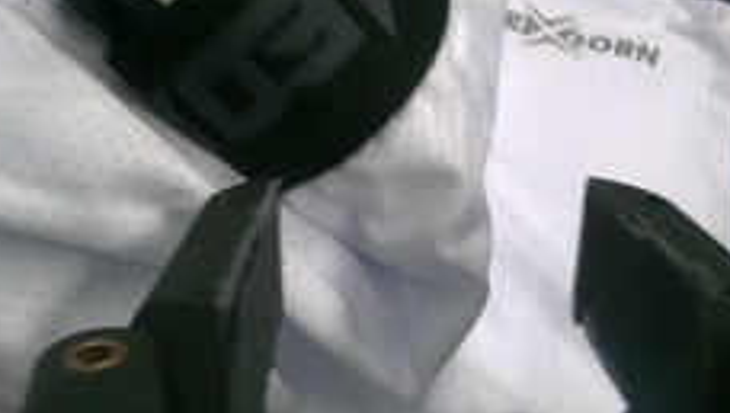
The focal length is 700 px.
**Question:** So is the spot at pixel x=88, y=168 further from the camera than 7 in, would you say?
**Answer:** no

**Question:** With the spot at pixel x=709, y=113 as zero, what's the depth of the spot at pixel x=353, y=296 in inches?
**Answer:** -4

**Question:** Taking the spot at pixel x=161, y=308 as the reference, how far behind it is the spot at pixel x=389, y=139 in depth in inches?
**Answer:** 2

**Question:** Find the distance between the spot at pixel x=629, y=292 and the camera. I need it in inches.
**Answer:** 3

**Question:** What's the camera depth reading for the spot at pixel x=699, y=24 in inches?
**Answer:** 10

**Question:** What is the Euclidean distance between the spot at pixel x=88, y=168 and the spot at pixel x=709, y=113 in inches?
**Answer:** 8

